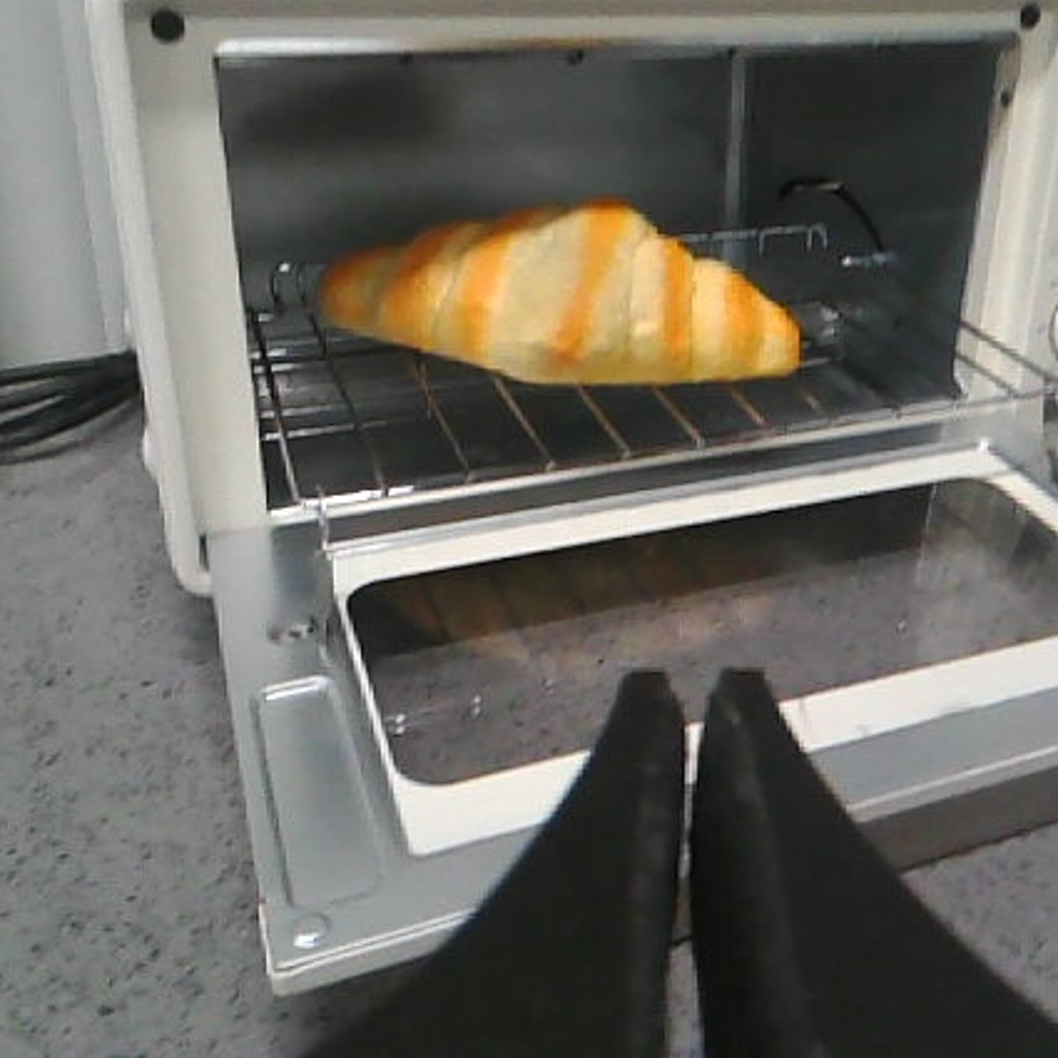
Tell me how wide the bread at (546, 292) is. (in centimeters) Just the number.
5.4

